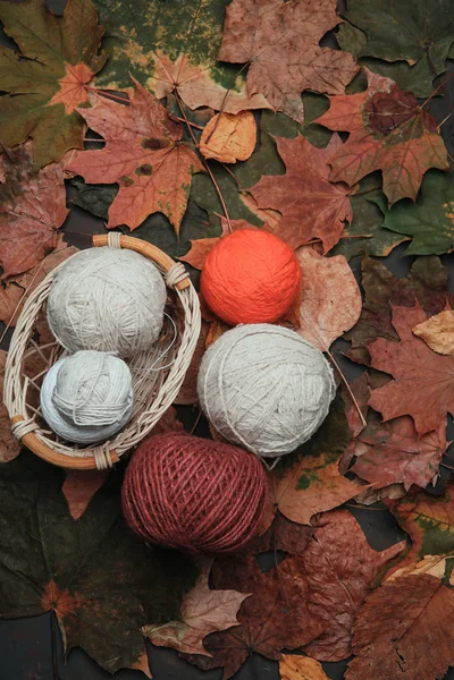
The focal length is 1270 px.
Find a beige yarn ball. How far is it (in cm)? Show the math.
Location: (265, 388)
Edge pixels: (206, 353), (321, 422)
Apparent span = sqrt((321 - 206)^2 + (422 - 353)^2) = 134 px
Actual span: about 9.0 cm
Distance = focal length * actual span / apparent span = 1270 * 9.0 / 134 = 85.3 cm
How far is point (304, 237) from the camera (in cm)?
90.9
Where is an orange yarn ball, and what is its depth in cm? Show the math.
Location: (250, 278)
Edge pixels: (204, 299), (295, 256)
Apparent span = sqrt((295 - 204)^2 + (299 - 256)^2) = 101 px
Actual span: about 6.9 cm
Distance = focal length * actual span / apparent span = 1270 * 6.9 / 101 = 86.8 cm
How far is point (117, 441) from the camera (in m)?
0.840
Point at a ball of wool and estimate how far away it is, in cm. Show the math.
Location: (194, 494)
Edge pixels: (124, 481), (263, 507)
Apparent span = sqrt((263 - 124)^2 + (507 - 481)^2) = 141 px
Actual span: about 9.2 cm
Distance = focal length * actual span / apparent span = 1270 * 9.2 / 141 = 82.9 cm
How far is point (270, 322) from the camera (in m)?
0.884
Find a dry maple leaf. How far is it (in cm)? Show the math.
Location: (139, 159)
Edge pixels: (104, 98), (177, 234)
Apparent span = sqrt((177 - 104)^2 + (234 - 98)^2) = 154 px
Actual span: about 11.1 cm
Distance = focal length * actual span / apparent span = 1270 * 11.1 / 154 = 91.5 cm
